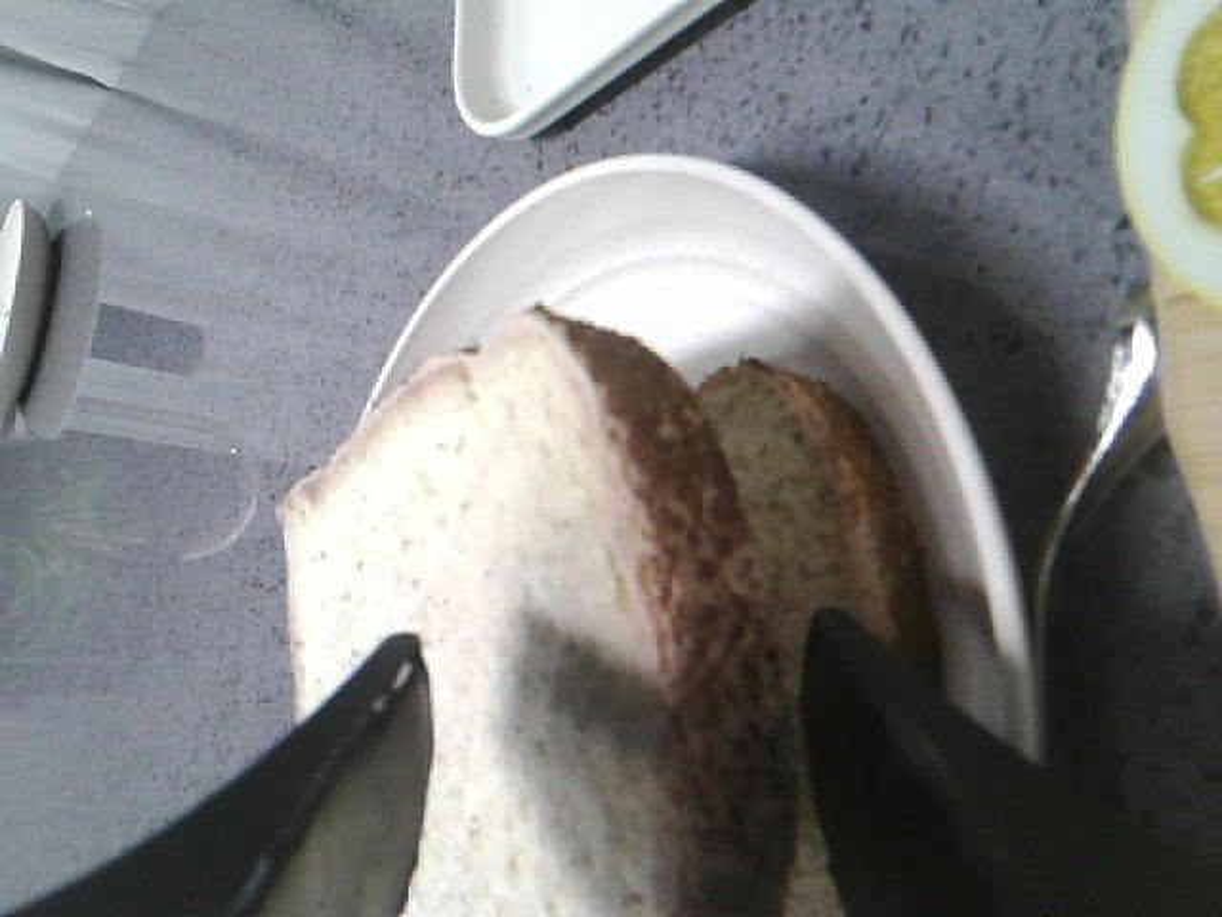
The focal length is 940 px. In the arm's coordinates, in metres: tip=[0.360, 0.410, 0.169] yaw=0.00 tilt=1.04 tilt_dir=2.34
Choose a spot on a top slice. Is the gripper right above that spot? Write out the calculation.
Top slice: pixel (499, 575)
Going straight down, the gripper lands at: (628, 694)
Error right in the image ~ -0.017 m
Error up in the image ~ 0.016 m
Image right, in the arm's axes = (cos(yaw), sin(yaw)) = (cos(0.00), sin(0.00)) = (1.000, 0.000)
Image up, in the arm's axes = (-sin(yaw), cos(yaw)) = (0.000, 1.000)
Move = error right * image right + error up * image up = -0.017 * (1.000, 0.000) + 0.016 * (0.000, 1.000) = (-0.017, 0.016) m
Goal = tip + move = (0.360, 0.410) + (-0.017, 0.016) = (0.343, 0.426) m
Distance to move = sqrt((-0.017)**2 + 0.016**2) = 0.023 m
Lined up (within 0.02 m)? 0.023 >= 0.02, so no
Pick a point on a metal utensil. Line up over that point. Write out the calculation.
Metal utensil: pixel (1108, 423)
Going straight down, the gripper lands at: (628, 694)
Error right in the image ~ 0.045 m
Error up in the image ~ 0.031 m
Image right, in the arm's axes = (cos(yaw), sin(yaw)) = (cos(0.00), sin(0.00)) = (1.000, 0.000)
Image up, in the arm's axes = (-sin(yaw), cos(yaw)) = (0.000, 1.000)
Move = error right * image right + error up * image up = 0.045 * (1.000, 0.000) + 0.031 * (0.000, 1.000) = (0.045, 0.031) m
Goal = tip + move = (0.360, 0.410) + (0.045, 0.031) = (0.405, 0.441) m
Distance to move = sqrt(0.045**2 + 0.031**2) = 0.055 m
Lined up to begin with (within 0.02 m)? 0.055 >= 0.02, so no
